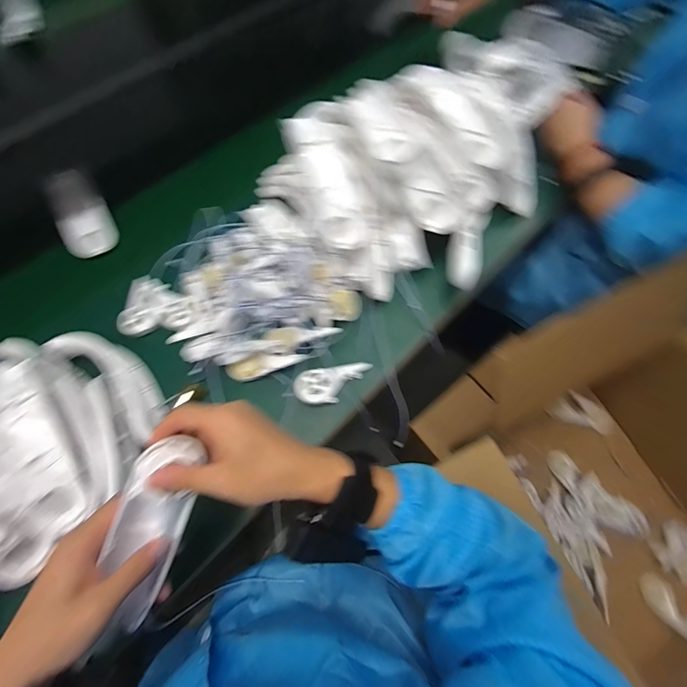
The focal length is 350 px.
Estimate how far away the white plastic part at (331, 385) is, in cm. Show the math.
Edge pixels: (294, 379), (372, 368)
Actual span ≈ 10.1 cm
Span in pixels = √((372 − 294)² + (379 − 368)²) = 79 px
Depth = focal length × actual span ÷ span in pixels = 350 × 10.1 ÷ 79 = 44.7 cm
